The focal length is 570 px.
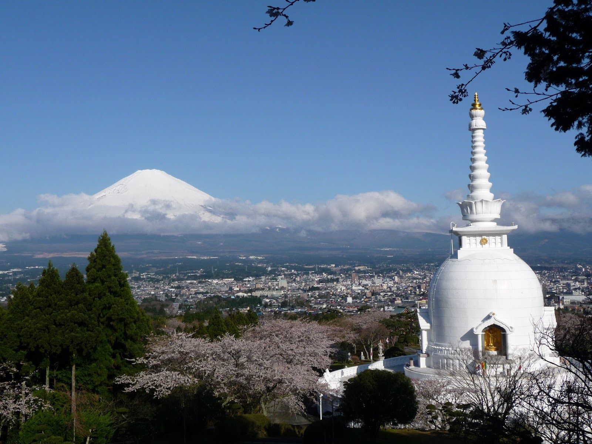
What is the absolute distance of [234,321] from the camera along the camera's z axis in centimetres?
3597

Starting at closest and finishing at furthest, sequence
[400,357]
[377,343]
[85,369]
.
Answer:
[85,369]
[400,357]
[377,343]

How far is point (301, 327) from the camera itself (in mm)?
34188

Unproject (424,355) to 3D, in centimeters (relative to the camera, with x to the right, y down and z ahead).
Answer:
(559, 578, 2475)

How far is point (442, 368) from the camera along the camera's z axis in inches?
931

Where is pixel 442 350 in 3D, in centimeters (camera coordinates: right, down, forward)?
(616, 543, 2398)

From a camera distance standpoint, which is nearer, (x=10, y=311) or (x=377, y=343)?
(x=10, y=311)

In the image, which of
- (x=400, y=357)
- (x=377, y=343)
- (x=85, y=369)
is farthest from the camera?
(x=377, y=343)

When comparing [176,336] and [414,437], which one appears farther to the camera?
[176,336]

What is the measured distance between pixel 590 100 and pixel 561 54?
2.54 ft

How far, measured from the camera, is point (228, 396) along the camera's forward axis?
2272 centimetres

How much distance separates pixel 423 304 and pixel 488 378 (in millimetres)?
14110

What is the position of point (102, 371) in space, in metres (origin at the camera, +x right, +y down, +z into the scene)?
(-7.97, 6.16, 23.44)

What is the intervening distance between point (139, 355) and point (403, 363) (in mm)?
12413

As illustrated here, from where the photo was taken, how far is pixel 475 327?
23.2m

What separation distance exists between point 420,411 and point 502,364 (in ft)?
11.8

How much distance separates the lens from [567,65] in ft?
26.5

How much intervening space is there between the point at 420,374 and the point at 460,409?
17.9ft

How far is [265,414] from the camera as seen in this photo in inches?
925

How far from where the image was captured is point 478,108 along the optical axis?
26234 mm

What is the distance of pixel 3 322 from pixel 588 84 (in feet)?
69.5

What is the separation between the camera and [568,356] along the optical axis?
9461mm
